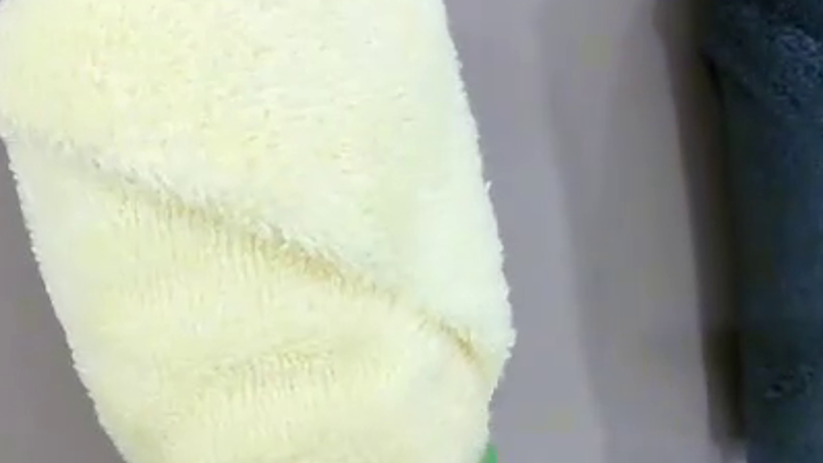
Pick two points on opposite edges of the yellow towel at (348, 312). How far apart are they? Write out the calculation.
Actual size ≈ 6.1 cm
Endpoints: (82, 377), (501, 275)
Size in pixels = √((501 − 82)² + (377 − 275)²) = 431 px
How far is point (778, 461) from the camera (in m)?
0.204
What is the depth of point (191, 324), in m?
0.094
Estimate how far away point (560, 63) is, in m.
0.192
